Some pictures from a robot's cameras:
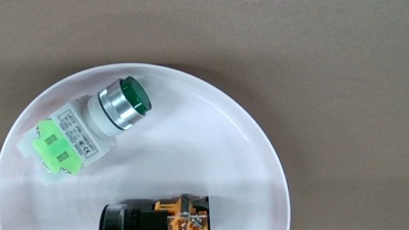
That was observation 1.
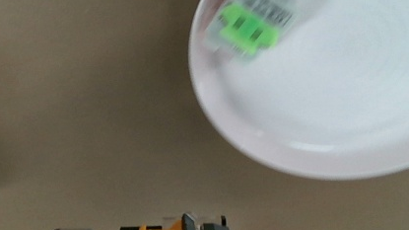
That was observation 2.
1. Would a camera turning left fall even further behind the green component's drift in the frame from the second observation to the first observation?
no
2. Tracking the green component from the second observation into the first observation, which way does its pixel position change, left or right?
left
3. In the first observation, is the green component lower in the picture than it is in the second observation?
yes
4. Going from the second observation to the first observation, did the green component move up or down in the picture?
down
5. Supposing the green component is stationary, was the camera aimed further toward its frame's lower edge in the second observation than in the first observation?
yes
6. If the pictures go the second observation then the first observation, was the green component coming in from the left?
no
